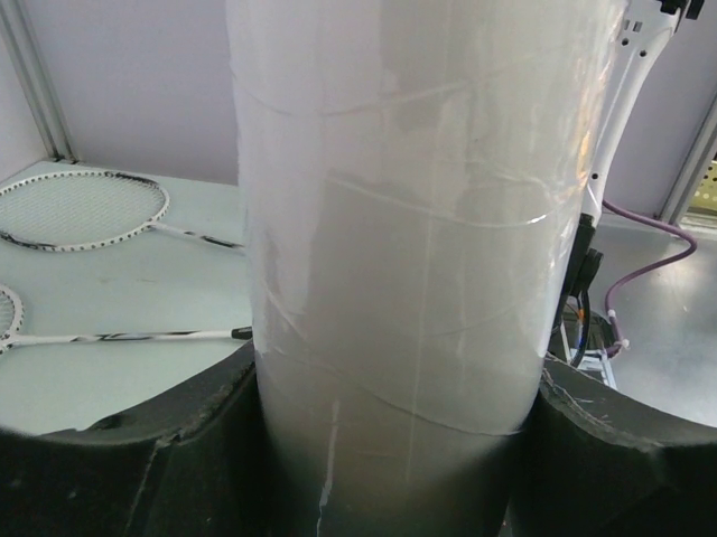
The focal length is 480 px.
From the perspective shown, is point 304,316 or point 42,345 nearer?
point 304,316

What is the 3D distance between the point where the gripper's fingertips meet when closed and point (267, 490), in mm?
63

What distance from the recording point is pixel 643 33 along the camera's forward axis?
14.86 inches

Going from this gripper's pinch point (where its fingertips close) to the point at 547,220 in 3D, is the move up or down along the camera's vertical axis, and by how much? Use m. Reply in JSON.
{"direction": "up", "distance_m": 0.025}

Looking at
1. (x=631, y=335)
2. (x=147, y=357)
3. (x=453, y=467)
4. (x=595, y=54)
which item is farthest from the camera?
(x=631, y=335)

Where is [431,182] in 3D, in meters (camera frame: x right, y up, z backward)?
(0.009, 0.011, -0.059)

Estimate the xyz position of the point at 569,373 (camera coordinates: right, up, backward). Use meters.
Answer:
(0.043, -0.022, -0.095)

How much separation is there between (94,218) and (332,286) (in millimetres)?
707

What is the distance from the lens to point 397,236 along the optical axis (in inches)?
2.45

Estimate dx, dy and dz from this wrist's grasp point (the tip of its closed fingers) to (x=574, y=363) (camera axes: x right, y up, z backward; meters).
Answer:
(0.214, -0.081, -0.336)

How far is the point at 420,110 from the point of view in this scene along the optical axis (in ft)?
0.182

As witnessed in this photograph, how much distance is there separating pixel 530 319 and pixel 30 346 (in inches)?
21.59

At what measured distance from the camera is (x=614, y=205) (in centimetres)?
76.5

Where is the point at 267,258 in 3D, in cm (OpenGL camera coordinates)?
(-1.3, 0.1, -7.3)

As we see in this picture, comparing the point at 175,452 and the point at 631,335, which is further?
the point at 631,335

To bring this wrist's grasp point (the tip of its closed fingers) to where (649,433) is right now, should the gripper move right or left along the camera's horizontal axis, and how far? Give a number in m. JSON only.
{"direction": "right", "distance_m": 0.027}

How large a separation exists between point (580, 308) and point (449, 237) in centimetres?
53.8

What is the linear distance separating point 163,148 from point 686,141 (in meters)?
0.841

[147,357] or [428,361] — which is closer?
[428,361]

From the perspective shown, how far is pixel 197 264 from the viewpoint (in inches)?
23.82

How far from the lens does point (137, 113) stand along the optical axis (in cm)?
81.6

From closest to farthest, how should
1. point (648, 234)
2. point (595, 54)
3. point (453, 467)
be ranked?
point (595, 54)
point (453, 467)
point (648, 234)

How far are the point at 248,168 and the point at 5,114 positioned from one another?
2.971ft

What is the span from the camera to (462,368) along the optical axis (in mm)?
71

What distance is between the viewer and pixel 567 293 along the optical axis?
0.430 meters

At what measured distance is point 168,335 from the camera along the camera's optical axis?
50.8cm

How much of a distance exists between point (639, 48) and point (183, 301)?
1.675 feet
